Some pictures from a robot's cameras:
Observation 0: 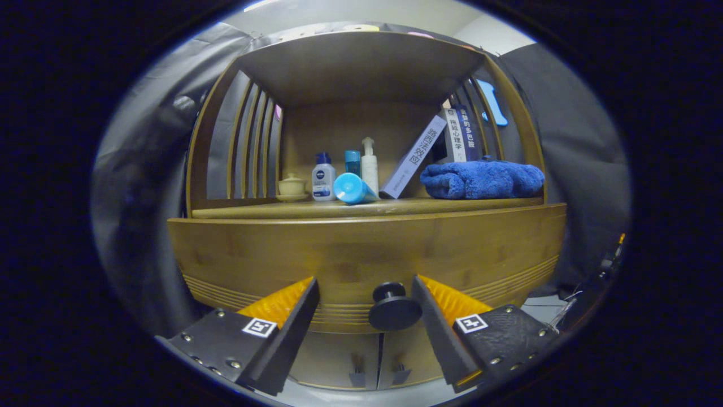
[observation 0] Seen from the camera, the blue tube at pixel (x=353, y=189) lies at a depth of 17.5 centimeters.
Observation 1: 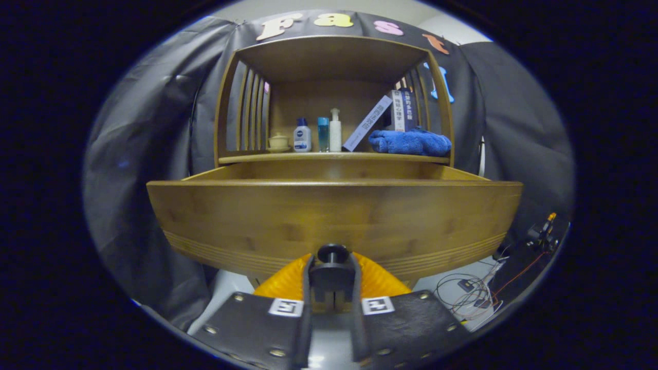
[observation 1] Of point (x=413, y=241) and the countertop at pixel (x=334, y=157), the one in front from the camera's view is point (x=413, y=241).
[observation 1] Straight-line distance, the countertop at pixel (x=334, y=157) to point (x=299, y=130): 31.8 centimeters.
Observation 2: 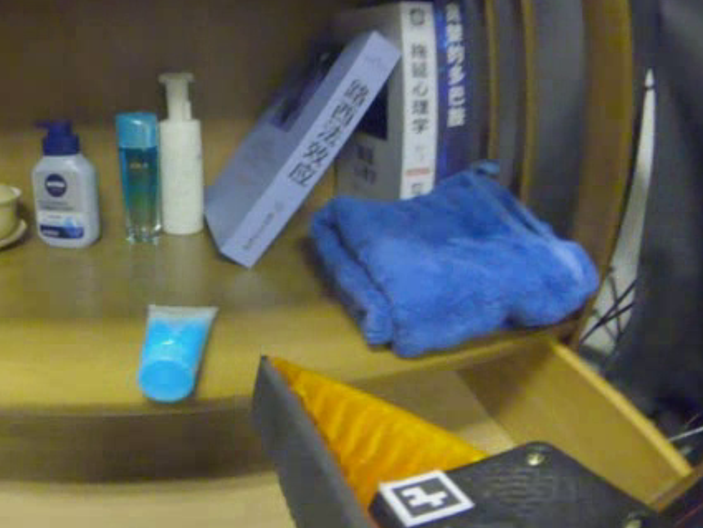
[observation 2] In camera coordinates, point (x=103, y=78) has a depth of 48.1 centimeters.
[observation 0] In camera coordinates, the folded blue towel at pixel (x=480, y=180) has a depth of 18.9 centimeters.
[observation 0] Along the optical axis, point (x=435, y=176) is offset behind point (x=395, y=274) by 12.2 centimeters.
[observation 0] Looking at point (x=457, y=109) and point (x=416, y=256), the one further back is point (x=457, y=109).
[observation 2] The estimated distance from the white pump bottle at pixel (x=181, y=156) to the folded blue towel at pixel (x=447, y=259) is 28.1 centimeters.
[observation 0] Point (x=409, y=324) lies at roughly 11.7 centimeters from the camera.
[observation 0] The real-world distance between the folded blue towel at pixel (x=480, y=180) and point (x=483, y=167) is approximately 2.5 centimeters.
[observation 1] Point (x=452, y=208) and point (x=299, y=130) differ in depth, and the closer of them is point (x=452, y=208).
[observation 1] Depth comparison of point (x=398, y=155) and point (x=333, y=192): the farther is point (x=398, y=155).
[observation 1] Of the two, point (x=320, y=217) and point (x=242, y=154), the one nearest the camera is point (x=320, y=217).
